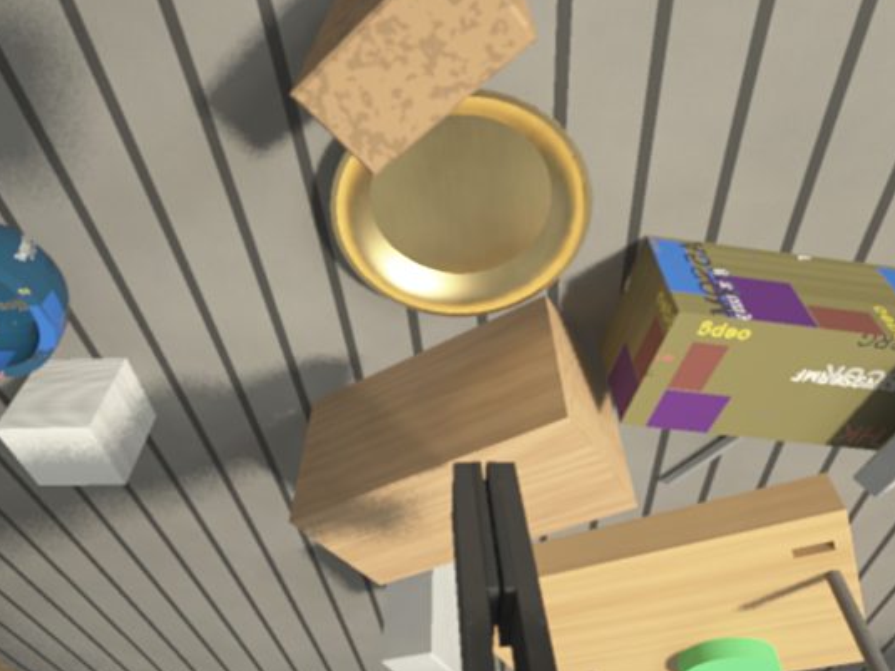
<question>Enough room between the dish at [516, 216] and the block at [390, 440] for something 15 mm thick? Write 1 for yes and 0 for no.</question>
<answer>0</answer>
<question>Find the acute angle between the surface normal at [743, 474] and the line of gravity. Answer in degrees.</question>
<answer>0 deg</answer>
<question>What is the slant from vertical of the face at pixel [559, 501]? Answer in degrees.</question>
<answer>90 deg</answer>
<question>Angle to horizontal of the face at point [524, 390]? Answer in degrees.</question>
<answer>90 deg</answer>
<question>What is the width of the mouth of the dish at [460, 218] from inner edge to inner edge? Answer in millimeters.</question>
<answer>68 mm</answer>
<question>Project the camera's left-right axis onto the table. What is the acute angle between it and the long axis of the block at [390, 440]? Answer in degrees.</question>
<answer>32 deg</answer>
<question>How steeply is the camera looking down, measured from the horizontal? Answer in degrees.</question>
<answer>47 deg</answer>
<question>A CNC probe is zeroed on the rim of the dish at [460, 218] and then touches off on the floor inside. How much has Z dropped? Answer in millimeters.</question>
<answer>9 mm</answer>
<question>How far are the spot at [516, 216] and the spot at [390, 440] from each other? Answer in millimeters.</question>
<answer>80 mm</answer>
